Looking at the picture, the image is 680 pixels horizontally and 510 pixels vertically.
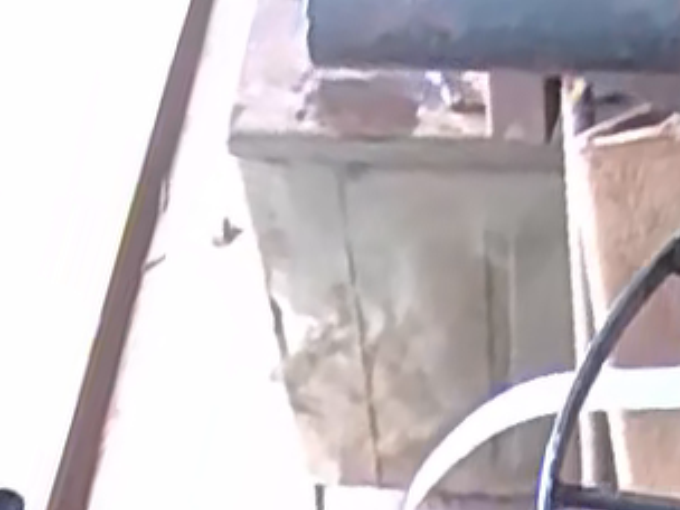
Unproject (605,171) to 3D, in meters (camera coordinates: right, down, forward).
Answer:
(0.175, -0.055, 0.933)

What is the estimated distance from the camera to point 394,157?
3.506ft

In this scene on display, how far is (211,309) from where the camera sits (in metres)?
1.616

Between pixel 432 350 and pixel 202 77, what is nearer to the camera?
pixel 432 350

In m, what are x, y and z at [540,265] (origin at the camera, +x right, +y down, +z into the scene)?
(0.155, 0.008, 1.099)

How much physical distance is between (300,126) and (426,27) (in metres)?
0.585

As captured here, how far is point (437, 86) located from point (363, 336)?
0.282 metres

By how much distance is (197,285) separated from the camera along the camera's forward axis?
1630 mm

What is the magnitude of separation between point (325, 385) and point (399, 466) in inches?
5.14

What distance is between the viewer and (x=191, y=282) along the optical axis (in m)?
1.636

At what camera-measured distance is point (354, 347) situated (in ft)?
4.059

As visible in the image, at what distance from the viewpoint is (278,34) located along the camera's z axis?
1061 millimetres

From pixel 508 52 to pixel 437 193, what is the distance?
0.597m

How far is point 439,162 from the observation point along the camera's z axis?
3.482 feet

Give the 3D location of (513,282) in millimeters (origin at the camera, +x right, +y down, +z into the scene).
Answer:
(137, 22, 1125)

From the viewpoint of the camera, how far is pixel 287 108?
106.0cm

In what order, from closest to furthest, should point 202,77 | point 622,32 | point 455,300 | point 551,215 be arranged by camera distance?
point 622,32, point 551,215, point 455,300, point 202,77

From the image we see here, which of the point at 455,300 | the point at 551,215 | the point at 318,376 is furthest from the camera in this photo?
the point at 318,376

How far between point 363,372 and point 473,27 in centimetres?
80.7

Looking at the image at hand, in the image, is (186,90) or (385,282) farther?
(186,90)

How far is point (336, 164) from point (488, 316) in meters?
0.198

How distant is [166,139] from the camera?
175.2cm
